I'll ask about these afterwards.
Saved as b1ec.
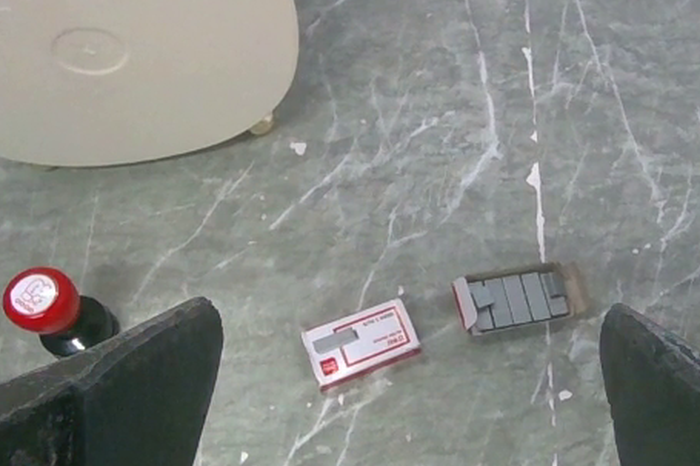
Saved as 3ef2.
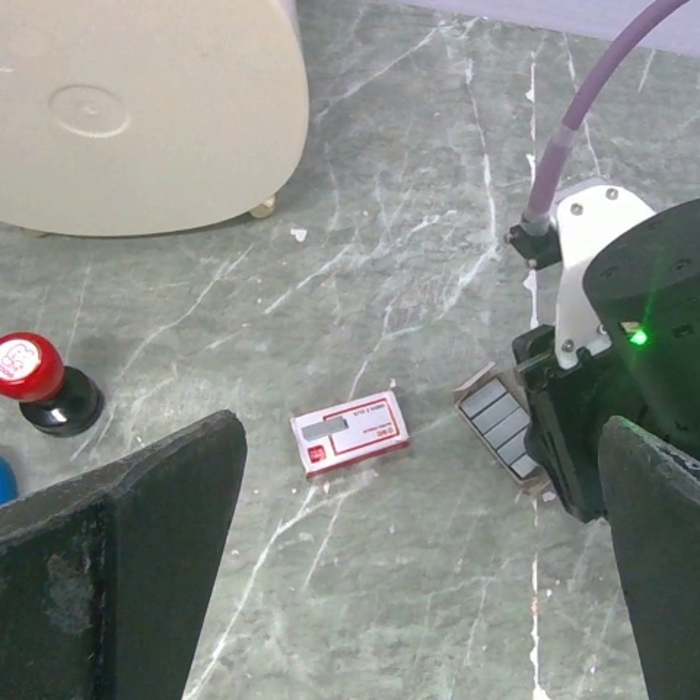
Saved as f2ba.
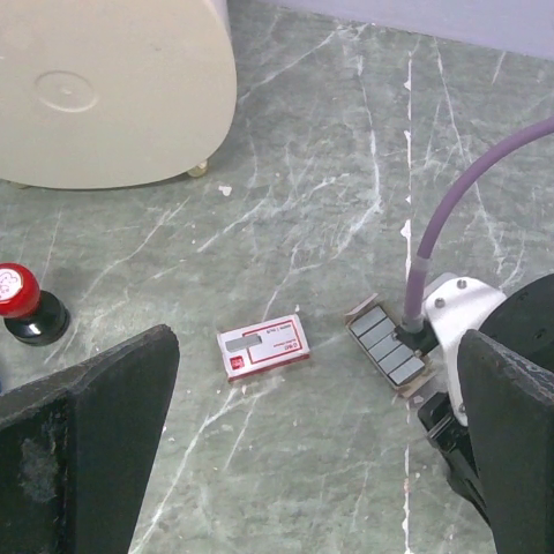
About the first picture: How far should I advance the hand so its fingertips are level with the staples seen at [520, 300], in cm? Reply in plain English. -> Around 17.4 centimeters forward.
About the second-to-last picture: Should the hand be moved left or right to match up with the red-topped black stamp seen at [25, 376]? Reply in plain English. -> Going by the photo, left.
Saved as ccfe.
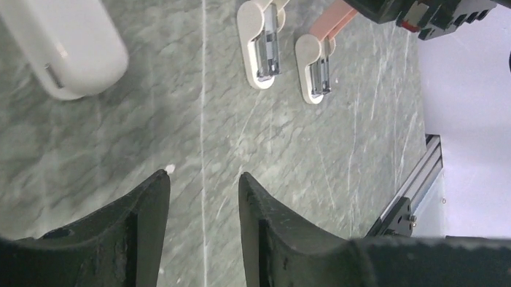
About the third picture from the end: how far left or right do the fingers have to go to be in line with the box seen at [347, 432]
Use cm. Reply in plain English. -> Looks like 5.6 centimeters left.
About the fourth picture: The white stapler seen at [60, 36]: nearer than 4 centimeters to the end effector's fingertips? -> no
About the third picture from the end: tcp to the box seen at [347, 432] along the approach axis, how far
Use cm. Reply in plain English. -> Roughly 13.1 centimeters.
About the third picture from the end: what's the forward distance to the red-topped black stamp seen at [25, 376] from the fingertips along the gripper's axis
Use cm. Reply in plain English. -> Approximately 11.1 centimeters.
